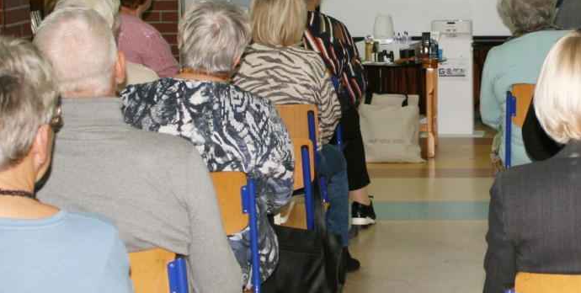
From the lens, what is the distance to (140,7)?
15.7ft

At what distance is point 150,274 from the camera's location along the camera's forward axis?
2057 millimetres

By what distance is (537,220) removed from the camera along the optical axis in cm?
191

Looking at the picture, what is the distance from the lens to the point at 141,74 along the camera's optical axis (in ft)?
12.0

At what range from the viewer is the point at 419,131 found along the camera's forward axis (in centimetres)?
702

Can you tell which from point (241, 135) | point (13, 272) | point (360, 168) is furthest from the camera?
point (360, 168)

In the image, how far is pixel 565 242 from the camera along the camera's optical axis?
6.29ft

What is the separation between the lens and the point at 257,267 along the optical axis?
270 centimetres

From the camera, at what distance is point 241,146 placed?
2.67m

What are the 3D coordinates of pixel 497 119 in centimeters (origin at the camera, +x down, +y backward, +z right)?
(-11, -403, 86)

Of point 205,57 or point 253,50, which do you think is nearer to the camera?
point 205,57

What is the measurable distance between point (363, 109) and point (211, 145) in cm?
395

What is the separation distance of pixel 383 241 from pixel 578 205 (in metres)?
2.89

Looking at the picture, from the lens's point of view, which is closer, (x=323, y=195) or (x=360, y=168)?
(x=323, y=195)

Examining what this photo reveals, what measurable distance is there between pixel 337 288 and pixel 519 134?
122cm

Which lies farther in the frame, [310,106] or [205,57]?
[310,106]

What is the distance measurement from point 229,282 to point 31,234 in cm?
81

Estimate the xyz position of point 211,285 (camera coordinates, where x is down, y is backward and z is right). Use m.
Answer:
(0.32, -2.30, -0.18)

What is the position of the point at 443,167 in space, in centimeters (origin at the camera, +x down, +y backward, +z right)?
(14, -625, 98)

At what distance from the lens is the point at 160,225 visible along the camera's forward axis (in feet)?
7.05

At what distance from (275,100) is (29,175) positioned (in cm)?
209

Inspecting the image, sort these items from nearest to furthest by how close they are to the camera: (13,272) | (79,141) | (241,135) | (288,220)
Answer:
(13,272), (79,141), (241,135), (288,220)

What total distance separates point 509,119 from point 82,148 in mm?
2122
